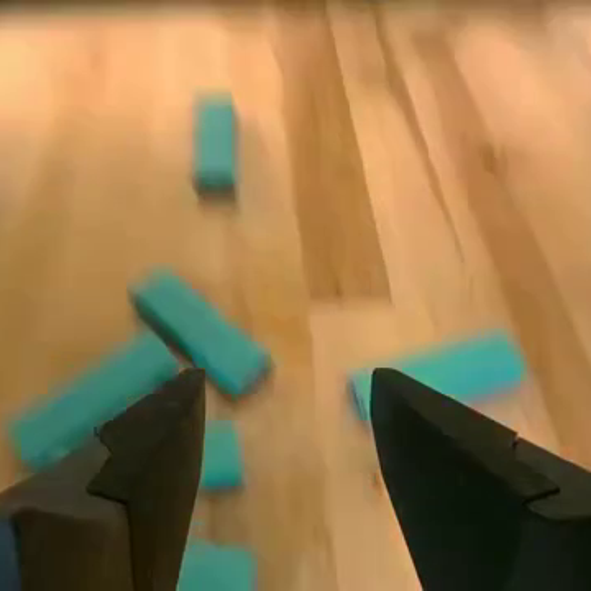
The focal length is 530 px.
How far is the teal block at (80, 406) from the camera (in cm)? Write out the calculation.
True size ≈ 7.4 cm
Endpoints: (18, 452), (164, 346)
Size in the image = √((164 - 18)² + (452 - 346)²) = 180 px
Depth = focal length · true size / size in the image = 530 · 7.4 / 180 = 21.8 cm
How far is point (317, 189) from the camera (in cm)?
31.3
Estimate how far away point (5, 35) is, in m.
0.413
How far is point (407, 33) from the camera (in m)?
0.405
